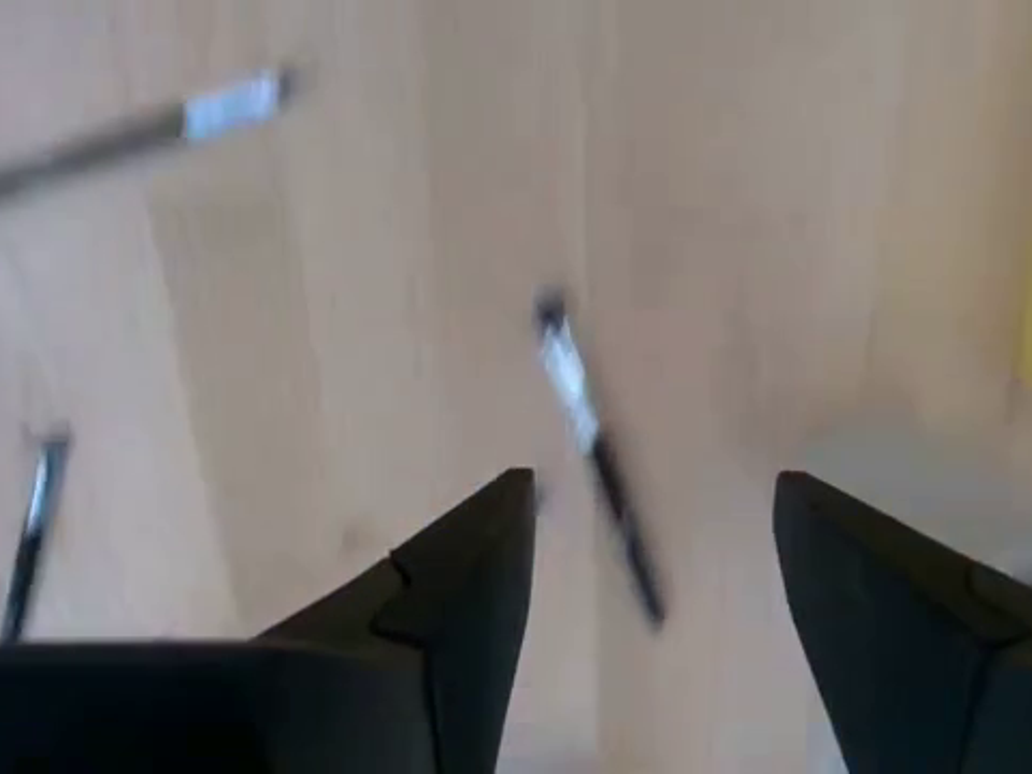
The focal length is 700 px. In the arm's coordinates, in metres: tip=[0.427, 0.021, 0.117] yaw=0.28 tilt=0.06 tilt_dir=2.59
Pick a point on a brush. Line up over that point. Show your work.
Brush: pixel (600, 463)
Going straight down, the gripper lands at: (646, 318)
Gap right in the image ≈ -0.015 m
Gap up in the image ≈ -0.052 m
Image right, in the arm's axes = (cos(yaw), sin(yaw)) = (cos(0.28), sin(0.28)) = (0.961, 0.276)
Image up, in the arm's axes = (-sin(yaw), cos(yaw)) = (-0.276, 0.961)
Move = gap right × image right + gap up × image up = -0.015 × (0.961, 0.276) + (-0.052) × (-0.276, 0.961) = (0.000, -0.054) m
Goal = tip + move = (0.427, 0.021) + (0.000, -0.054) = (0.427, -0.033) m
Length of the move = √(0.000² + (-0.054)²) = 0.054 m
Lined up before the move (within 0.02 m)? 0.054 ≥ 0.02, so no
